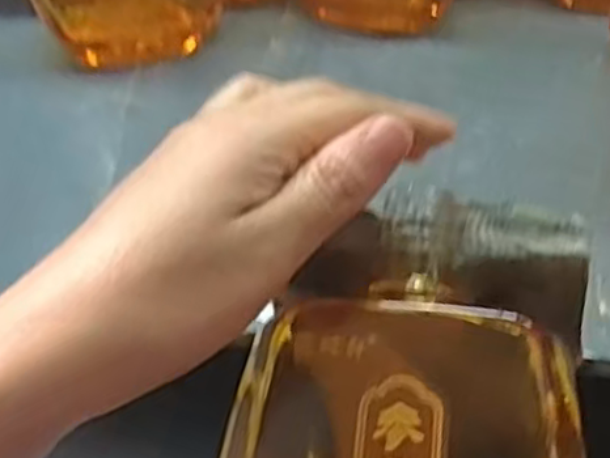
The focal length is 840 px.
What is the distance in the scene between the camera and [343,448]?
0.27 meters

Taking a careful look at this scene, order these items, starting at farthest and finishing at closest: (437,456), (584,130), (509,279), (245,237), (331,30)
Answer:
(331,30) > (584,130) > (509,279) > (437,456) > (245,237)

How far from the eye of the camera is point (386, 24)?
545 millimetres

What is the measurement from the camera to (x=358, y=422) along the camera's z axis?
0.878 feet

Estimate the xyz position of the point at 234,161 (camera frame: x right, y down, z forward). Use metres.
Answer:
(-0.019, -0.019, 0.240)

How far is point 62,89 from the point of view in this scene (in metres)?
0.54

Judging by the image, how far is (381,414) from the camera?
268 millimetres

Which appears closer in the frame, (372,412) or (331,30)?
(372,412)

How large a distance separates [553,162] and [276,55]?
0.647 ft

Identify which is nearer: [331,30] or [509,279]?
[509,279]

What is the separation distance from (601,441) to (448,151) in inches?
6.73

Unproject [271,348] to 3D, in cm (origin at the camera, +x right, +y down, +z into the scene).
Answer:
(-1.1, 4.0, 29.4)

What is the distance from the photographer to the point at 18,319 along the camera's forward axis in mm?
227

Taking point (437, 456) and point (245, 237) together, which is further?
point (437, 456)

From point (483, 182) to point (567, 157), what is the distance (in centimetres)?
4.6

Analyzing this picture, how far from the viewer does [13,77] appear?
21.12 inches

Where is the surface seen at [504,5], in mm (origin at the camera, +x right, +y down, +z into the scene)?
(135, -151, 550)

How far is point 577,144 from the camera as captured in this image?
43.2cm

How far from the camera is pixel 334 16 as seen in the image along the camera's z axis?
565mm

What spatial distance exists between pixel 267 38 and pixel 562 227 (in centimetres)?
30.4

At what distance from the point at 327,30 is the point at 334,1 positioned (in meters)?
0.02

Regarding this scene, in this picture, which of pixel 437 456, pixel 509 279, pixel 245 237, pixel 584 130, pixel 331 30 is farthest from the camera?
pixel 331 30
